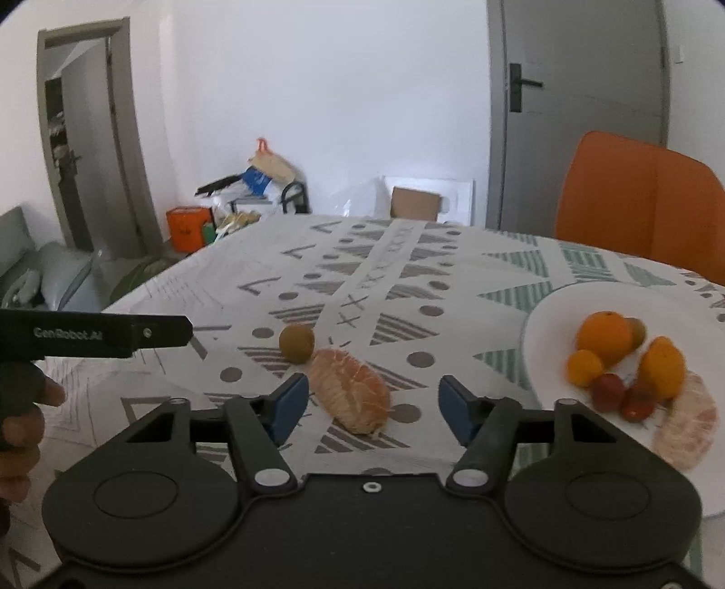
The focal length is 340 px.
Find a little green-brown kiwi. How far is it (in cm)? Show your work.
Location: (297, 343)
Opposite edges: (296, 323), (296, 364)
Span in the image = 364 - 323 = 41 px
True span ~ 2.9 cm
Depth = focal length * true span / span in the image = 340 * 2.9 / 41 = 24.0 cm
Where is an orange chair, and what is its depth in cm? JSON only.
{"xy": [644, 209], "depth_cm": 49.8}
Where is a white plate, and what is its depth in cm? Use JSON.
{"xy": [544, 326], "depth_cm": 20.0}
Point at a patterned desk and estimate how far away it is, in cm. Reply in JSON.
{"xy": [408, 254], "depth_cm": 36.6}
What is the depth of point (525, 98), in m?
1.182
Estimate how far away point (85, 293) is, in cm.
111.1
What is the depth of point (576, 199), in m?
0.506
